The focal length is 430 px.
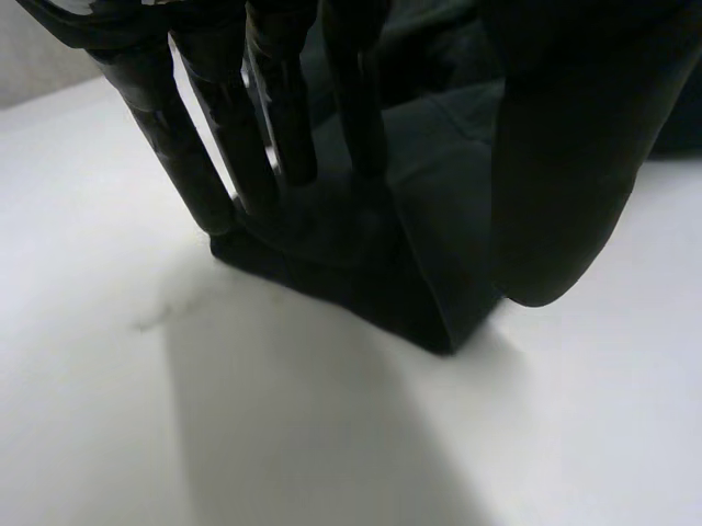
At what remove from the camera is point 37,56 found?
0.560m

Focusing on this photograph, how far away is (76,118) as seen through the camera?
454 millimetres

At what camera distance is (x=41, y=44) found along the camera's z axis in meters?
0.555

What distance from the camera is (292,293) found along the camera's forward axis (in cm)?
17.8
